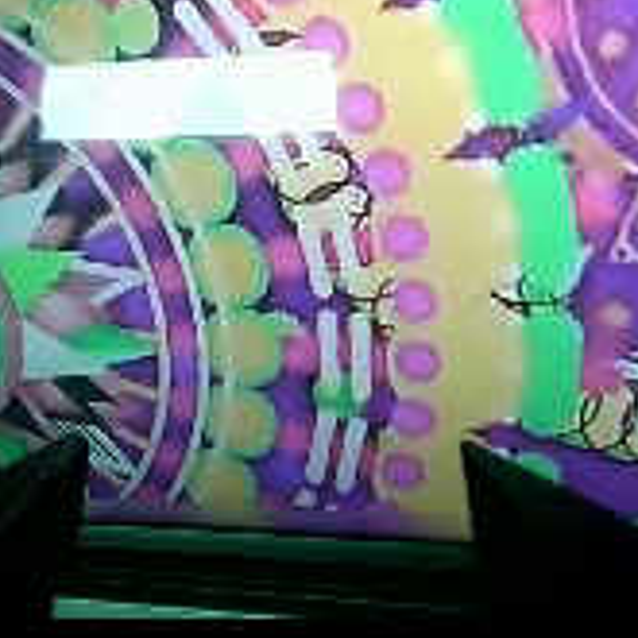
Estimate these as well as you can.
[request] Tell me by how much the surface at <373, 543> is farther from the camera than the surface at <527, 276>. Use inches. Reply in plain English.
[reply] Compared with the surface at <527, 276>, the surface at <373, 543> is farther from the lens by 2.4 inches.
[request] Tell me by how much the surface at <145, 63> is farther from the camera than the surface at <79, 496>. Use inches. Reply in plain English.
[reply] Compared with the surface at <79, 496>, the surface at <145, 63> is farther from the lens by 7.0 inches.
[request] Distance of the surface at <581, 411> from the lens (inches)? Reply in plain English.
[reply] The surface at <581, 411> lies at roughly 14.1 inches from the camera.
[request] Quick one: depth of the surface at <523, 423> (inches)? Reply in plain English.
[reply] The z-distance from the camera to the surface at <523, 423> is 14.4 inches.
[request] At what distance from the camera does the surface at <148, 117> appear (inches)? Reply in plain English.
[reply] From the look of it, the surface at <148, 117> is 13.6 inches from the camera.
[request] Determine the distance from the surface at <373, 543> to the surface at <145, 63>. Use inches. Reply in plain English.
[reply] The surface at <145, 63> lies at a distance from the surface at <373, 543> of about 9.0 inches.
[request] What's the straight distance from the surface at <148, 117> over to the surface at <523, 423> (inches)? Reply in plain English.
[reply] The estimated distance from the surface at <523, 423> to the surface at <148, 117> is 7.6 inches.
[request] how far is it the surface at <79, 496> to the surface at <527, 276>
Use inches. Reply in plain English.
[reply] The distance from the surface at <79, 496> to the surface at <527, 276> is 8.9 inches.
